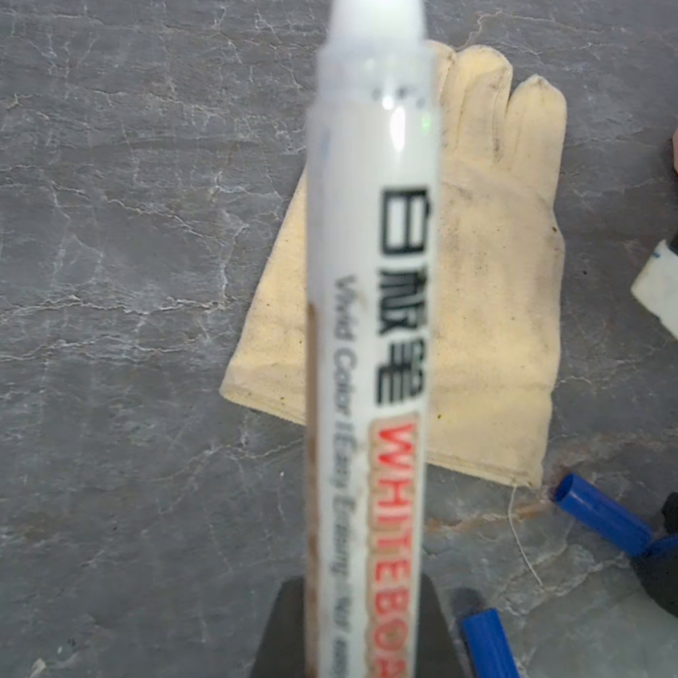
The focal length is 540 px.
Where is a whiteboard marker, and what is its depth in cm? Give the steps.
Pixel: (373, 297)
Endpoints: (309, 310), (431, 313)
Apparent size = sqrt((431 - 309)**2 + (313 - 310)**2) = 122 px
Actual size ~ 1.2 cm
Distance from the camera = focal length * actual size / apparent size = 540 * 1.2 / 122 = 5.3 cm
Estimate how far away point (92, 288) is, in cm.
22.9
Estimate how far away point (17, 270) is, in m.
0.227
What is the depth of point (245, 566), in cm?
19.0
